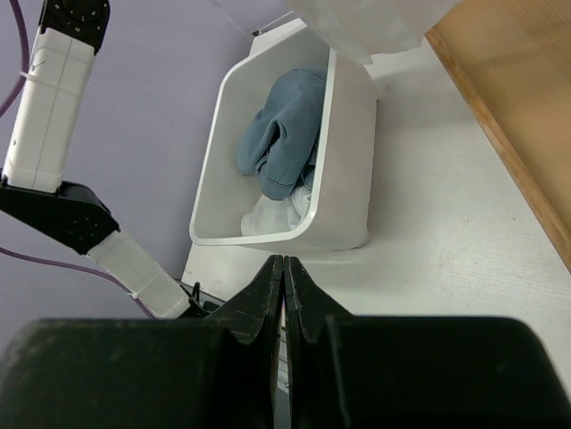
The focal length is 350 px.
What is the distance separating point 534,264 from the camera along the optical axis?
0.39 meters

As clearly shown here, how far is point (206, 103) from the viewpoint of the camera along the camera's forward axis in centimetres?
97.1

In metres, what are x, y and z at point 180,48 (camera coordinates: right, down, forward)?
(-0.268, -0.426, 0.905)

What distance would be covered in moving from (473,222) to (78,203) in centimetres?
49.3

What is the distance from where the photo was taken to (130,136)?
83.2cm

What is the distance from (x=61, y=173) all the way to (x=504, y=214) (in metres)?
0.53

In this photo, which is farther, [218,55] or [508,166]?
[218,55]

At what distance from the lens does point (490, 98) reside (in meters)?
0.47

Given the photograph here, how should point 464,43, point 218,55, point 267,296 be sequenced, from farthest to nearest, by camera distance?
point 218,55
point 464,43
point 267,296

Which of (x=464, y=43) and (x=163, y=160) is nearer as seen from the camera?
(x=464, y=43)

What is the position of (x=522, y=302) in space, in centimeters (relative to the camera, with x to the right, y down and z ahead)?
(26.3, 9.8, 38.3)

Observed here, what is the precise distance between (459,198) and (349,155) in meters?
0.16

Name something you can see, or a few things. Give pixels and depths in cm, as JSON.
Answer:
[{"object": "white bin", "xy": [348, 134], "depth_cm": 48.3}]

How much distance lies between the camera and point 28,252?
703 mm

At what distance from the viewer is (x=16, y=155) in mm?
383

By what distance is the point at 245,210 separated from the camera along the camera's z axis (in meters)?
0.67

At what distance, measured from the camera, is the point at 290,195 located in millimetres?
565

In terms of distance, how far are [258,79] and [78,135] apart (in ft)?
1.36
